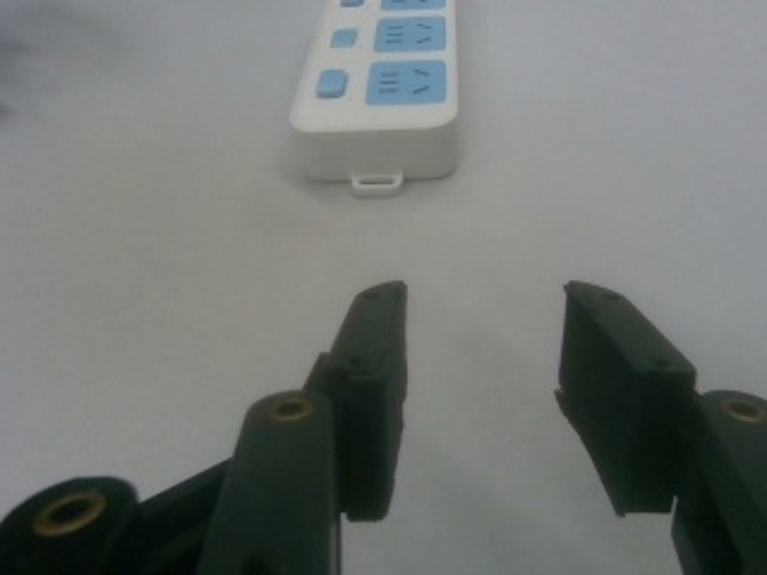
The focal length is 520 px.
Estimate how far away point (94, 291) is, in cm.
20.0
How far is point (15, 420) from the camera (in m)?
0.17
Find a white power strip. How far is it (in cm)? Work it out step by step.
Location: (377, 109)
Endpoints: (298, 98), (456, 98)
Apparent size = 456 − 298 = 158 px
Physical size ≈ 6.9 cm
Depth = focal length × physical size / apparent size = 520 × 6.9 / 158 = 22.7 cm
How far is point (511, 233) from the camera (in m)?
0.21
